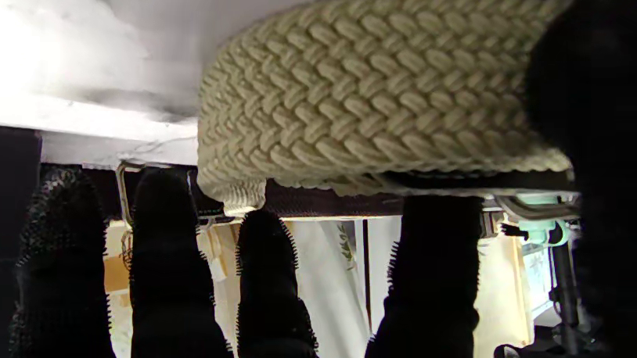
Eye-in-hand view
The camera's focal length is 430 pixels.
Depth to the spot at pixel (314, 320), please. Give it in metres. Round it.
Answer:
1.32 metres
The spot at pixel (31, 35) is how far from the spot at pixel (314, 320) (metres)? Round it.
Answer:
1.32 metres
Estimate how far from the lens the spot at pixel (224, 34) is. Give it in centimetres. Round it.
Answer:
9 centimetres
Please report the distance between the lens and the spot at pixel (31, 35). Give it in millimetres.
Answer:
82 millimetres
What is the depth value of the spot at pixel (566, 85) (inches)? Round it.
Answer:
3 inches
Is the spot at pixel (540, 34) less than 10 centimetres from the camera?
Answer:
yes
